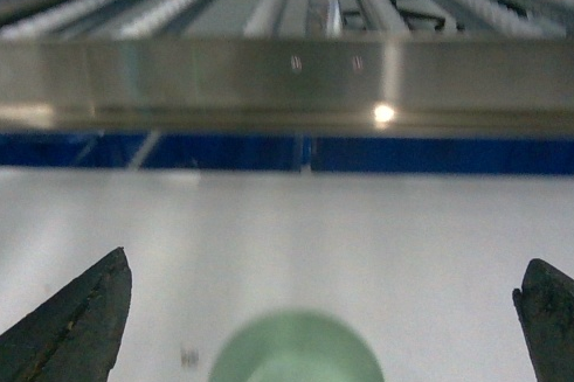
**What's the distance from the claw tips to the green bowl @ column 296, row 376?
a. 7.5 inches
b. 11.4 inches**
b. 11.4 inches

